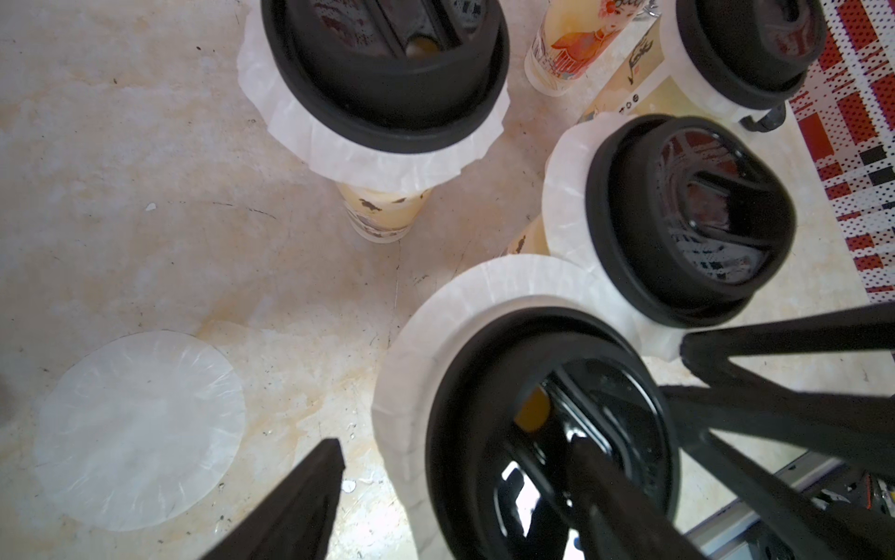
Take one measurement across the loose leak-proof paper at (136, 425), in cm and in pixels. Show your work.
True span ≈ 12.0 cm
Opposite edges: (95, 350), (184, 511)
Span in pixels = √((184 - 95)² + (511 - 350)²) = 184 px
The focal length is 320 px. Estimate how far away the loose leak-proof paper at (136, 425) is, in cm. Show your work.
Depth = focal length × true span / span in pixels = 320 × 12.0 / 184 = 20.9 cm
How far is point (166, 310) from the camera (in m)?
0.231
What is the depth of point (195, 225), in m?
0.245
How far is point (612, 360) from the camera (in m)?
0.096
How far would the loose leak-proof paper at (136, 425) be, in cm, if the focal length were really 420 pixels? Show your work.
Depth = focal length × true span / span in pixels = 420 × 12.0 / 184 = 27.4 cm
